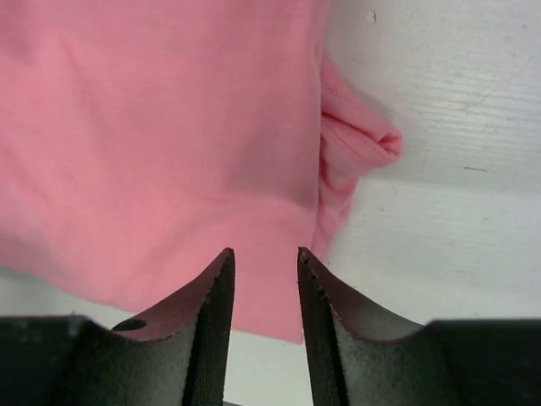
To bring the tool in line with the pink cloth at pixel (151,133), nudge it left.
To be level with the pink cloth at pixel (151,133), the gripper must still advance 52 mm.
